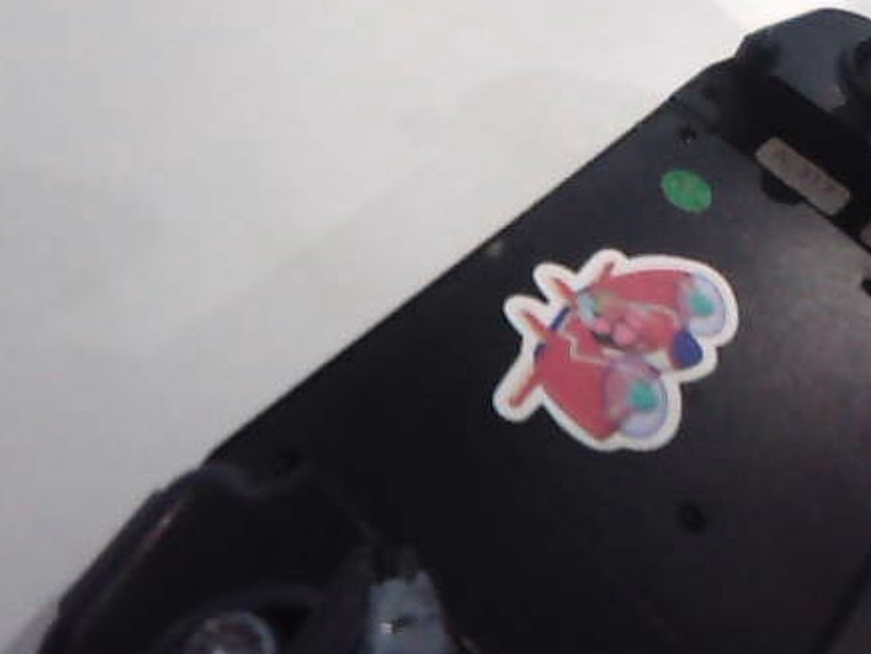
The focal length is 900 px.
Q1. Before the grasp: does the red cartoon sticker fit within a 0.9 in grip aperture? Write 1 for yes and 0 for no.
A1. 0

